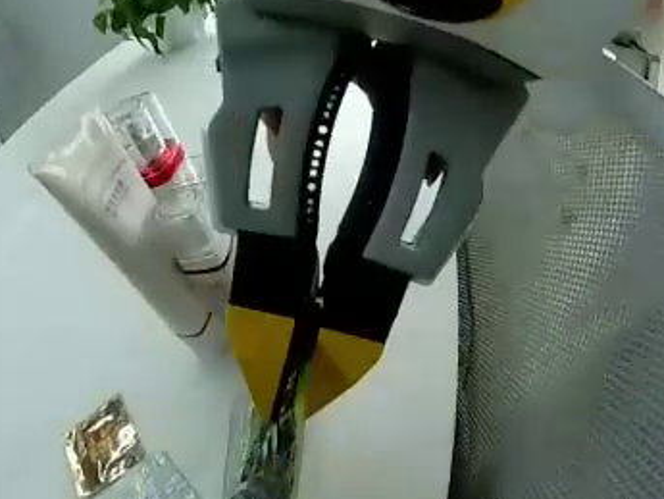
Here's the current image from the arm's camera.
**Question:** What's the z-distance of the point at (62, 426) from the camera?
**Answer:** 9.6 inches

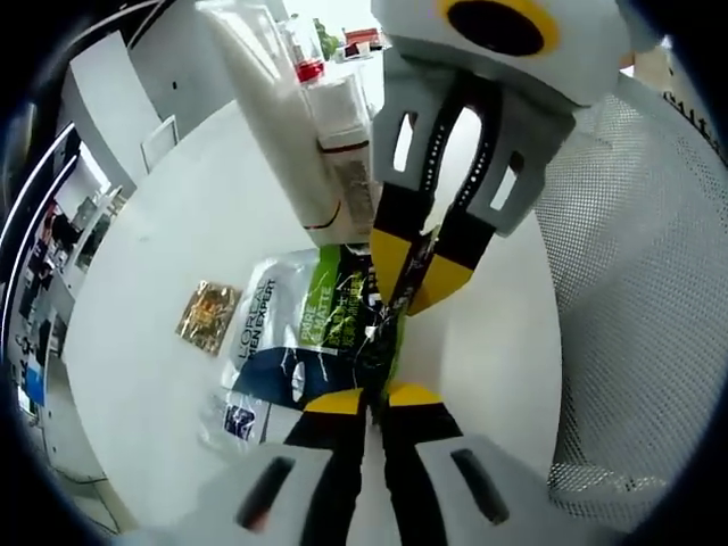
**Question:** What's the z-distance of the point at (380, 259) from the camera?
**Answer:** 4.7 inches

